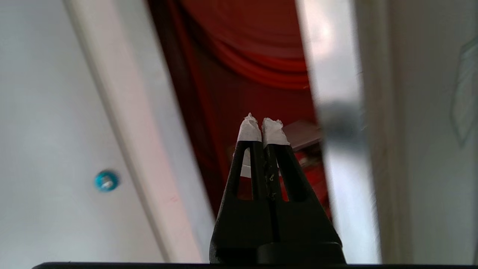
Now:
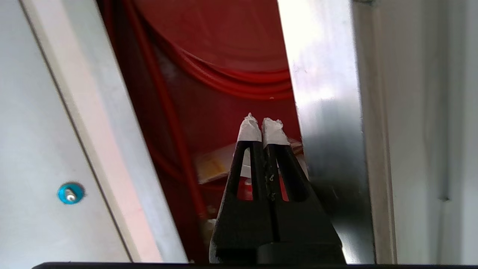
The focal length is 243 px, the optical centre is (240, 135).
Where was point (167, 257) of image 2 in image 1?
[204, 243]
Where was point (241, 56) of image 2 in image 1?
[276, 43]
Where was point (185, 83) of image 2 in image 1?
[217, 73]
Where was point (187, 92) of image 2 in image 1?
[219, 82]
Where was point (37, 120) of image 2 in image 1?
[76, 110]
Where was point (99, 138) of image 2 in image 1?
[134, 127]
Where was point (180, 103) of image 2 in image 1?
[212, 93]
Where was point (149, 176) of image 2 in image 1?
[187, 163]
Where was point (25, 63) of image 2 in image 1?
[66, 55]
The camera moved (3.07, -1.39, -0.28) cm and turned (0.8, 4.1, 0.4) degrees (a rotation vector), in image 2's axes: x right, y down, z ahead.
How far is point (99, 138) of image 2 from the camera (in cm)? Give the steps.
Same point in image 1: (134, 127)
Lens distortion: small
Corrected for the turn = (134, 127) rotated by (-0.8, -4.1, -0.4) degrees = (113, 131)
Shift in x = 113 - 99 = 14 px
Pixels from centre = 113 - 240 = -127 px
Depth = (focal length · move right - pixels from centre · move ahead) / shift = (243 · 3.07 - (-127) · (-0.28)) / 14 = (746.01 - 35.56) / 14 = 710.45 / 14 = 50.7 cm
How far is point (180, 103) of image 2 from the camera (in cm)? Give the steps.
Same point in image 1: (212, 93)
Lens distortion: small
Corrected for the turn = (212, 93) rotated by (-0.8, -4.1, -0.4) degrees = (194, 96)
Shift in x = 194 - 180 = 14 px
Pixels from centre = 194 - 240 = -46 px
Depth = (focal length · move right - pixels from centre · move ahead) / shift = (243 · 3.07 - (-46) · (-0.28)) / 14 = (746.01 - 12.88) / 14 = 733.13 / 14 = 52.4 cm
